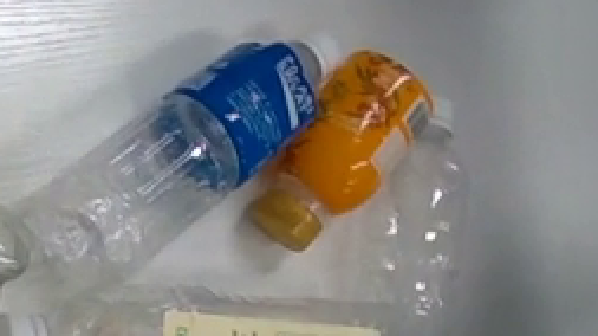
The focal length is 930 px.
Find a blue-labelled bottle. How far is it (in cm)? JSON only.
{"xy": [121, 204], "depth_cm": 48.4}
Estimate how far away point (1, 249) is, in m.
0.416
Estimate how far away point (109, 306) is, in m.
0.506
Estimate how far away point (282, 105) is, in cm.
50.0
